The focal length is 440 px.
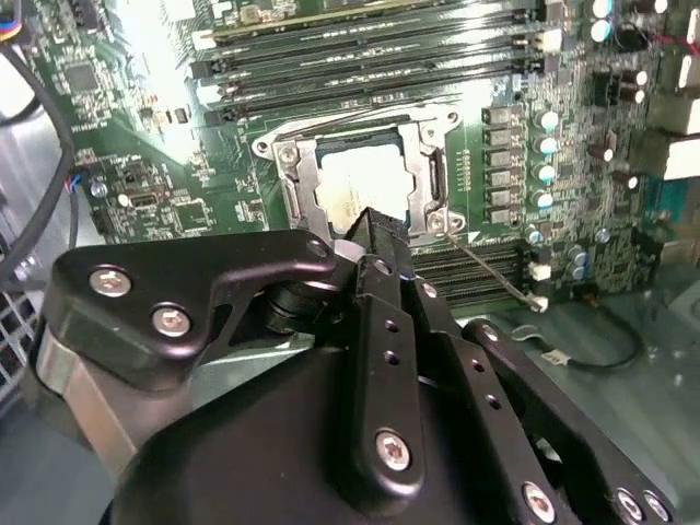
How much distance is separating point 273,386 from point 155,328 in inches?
0.86

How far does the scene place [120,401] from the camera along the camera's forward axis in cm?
6.7

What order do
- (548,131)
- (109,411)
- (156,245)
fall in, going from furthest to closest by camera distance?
(548,131) → (156,245) → (109,411)

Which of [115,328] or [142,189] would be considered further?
[142,189]

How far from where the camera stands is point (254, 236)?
0.347 ft

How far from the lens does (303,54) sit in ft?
0.644

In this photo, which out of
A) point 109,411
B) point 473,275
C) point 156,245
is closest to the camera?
point 109,411

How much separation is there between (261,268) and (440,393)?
4.8 centimetres

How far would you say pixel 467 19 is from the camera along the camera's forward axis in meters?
0.192

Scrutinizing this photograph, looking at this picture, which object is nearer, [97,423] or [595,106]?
[97,423]

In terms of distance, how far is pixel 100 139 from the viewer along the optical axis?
0.213m

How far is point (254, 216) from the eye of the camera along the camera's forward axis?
0.234m

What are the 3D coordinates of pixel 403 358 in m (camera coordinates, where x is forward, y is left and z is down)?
(0.087, -0.011, 0.020)

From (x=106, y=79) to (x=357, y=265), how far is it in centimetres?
16.1

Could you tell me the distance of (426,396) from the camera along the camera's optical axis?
0.091 meters

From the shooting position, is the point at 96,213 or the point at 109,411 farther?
the point at 96,213

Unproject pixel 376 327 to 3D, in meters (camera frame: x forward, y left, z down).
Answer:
(0.092, -0.006, 0.014)

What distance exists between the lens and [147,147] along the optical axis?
0.707 ft

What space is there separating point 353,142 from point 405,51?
4.7 centimetres

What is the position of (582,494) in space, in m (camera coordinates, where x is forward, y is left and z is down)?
(0.087, -0.047, 0.048)

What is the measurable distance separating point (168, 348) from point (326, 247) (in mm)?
59

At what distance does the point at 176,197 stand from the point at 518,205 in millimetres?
184

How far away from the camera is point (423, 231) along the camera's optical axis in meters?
0.234
